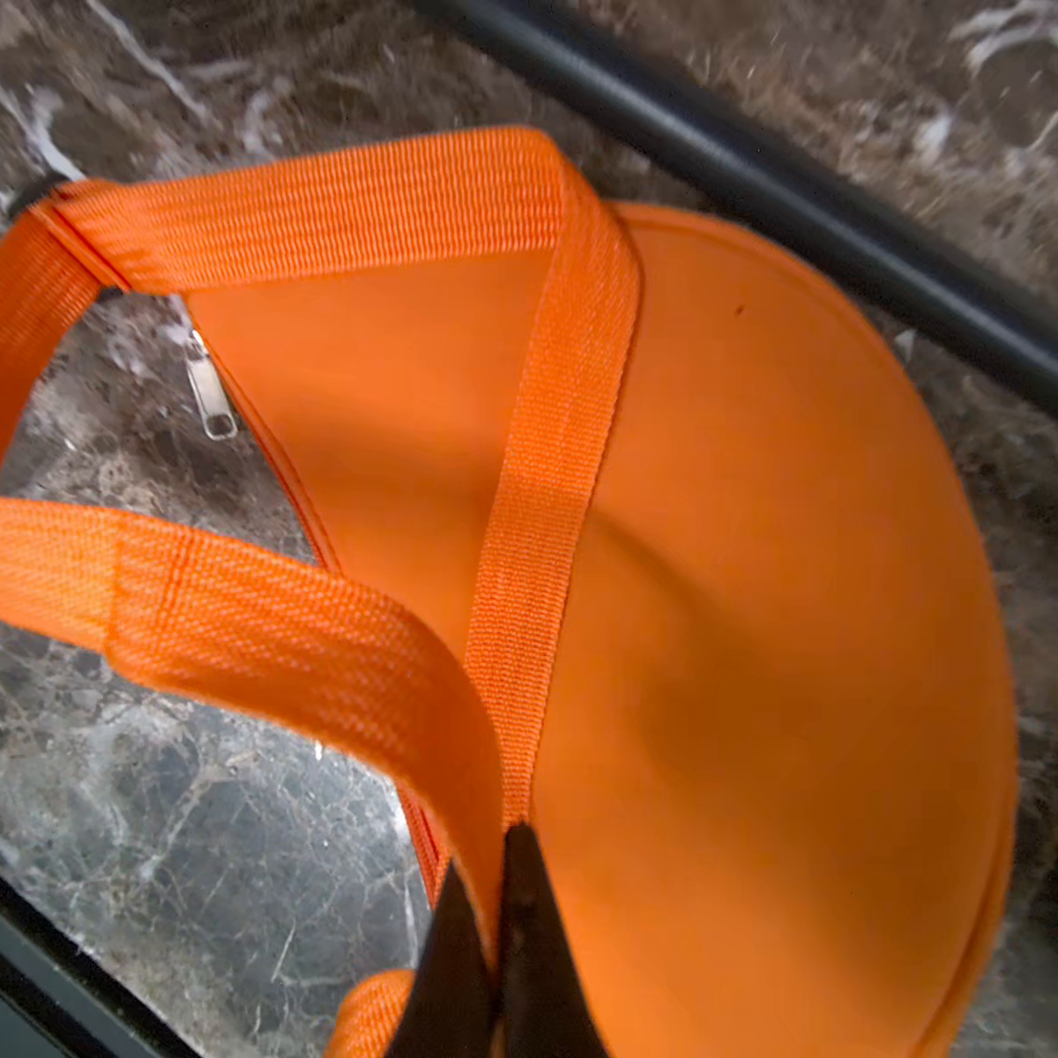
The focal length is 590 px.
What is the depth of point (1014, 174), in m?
0.178
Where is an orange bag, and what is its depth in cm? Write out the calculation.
Location: (642, 619)
Edge pixels: (54, 195), (1007, 872)
Apparent size = √((1007 − 54)² + (872 − 195)²) = 1169 px
Physical size ≈ 29.7 cm
Distance = focal length × physical size ÷ apparent size = 590 × 29.7 ÷ 1169 = 15.0 cm
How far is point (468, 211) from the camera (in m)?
0.154
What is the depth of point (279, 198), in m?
0.158
